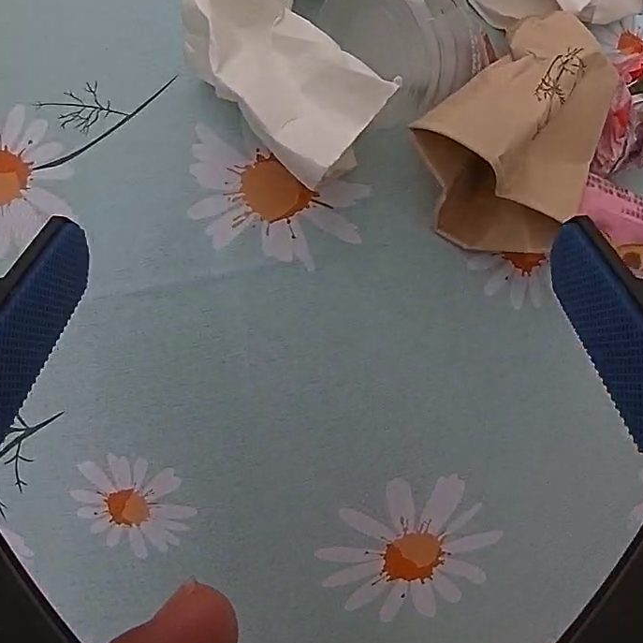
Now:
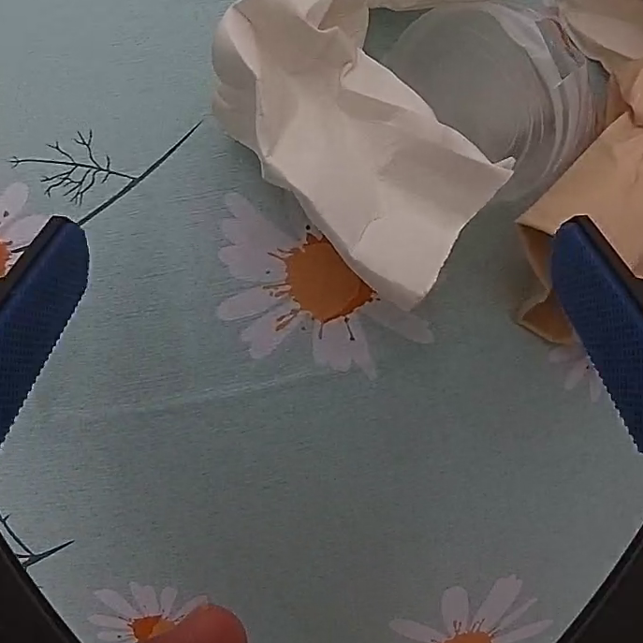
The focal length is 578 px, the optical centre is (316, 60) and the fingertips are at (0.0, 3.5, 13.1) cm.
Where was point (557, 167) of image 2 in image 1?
[443, 88]
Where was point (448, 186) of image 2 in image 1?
[350, 96]
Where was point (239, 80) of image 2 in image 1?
[199, 27]
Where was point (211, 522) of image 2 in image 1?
[177, 393]
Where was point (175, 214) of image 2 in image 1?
[157, 140]
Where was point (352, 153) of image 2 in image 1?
[281, 77]
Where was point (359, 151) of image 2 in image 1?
[286, 75]
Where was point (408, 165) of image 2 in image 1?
[321, 83]
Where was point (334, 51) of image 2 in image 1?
[266, 6]
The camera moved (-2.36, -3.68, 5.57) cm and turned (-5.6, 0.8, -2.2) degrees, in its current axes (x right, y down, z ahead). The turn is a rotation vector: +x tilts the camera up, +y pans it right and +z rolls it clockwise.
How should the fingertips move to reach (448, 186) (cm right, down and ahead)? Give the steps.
Same point in image 1: (350, 96)
Lens distortion: small
Without the rotation = (350, 96) rotated by (5.6, -0.8, 2.2) degrees = (342, 41)
Shift in y = 41 - 186 = -145 px
Pixels from centre = 41 - 60 = -19 px
Depth = (focal length · move down - pixels from centre · move ahead) / shift = (578 · (-3.68) - (-19) · 5.57) / (-145) = (-2127.04 - (-105.83)) / (-145) = -2021.21 / (-145) = 13.9 cm
Right of the camera = (x - centre x) · depth / focal length = (448 - 316) · 13.9 / 578 = 3.2 cm
Down from the camera = (y - centre y) · depth / focal length = (186 - 60) · 13.9 / 578 = 3.0 cm
Offset = (right, down, depth) - fingertips = (3.2, 3.0, 13.9) - (0.0, 3.5, 13.1) = (3.2, -0.5, 0.8) cm
Between the fingers? maybe
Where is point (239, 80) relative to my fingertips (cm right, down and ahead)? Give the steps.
Same point in image 1: (199, 27)
Lens distortion: small
Without the rotation = (199, 27) rotated by (5.6, -0.8, 2.2) degrees = (192, -35)
Shift in y = -35 - 80 = -115 px
Pixels from centre = -35 - 60 = -95 px
Depth = (focal length · move down - pixels from centre · move ahead) / shift = (578 · (-3.68) - (-95) · 5.57) / (-115) = (-2127.04 - (-529.15)) / (-115) = -1597.89 / (-115) = 13.9 cm
Right of the camera = (x - centre x) · depth / focal length = (239 - 316) · 13.9 / 578 = -1.9 cm
Down from the camera = (y - centre y) · depth / focal length = (80 - 60) · 13.9 / 578 = 0.5 cm
Offset = (right, down, depth) - fingertips = (-1.9, 0.5, 13.9) - (0.0, 3.5, 13.1) = (-1.9, -3.0, 0.8) cm
Between the fingers? no
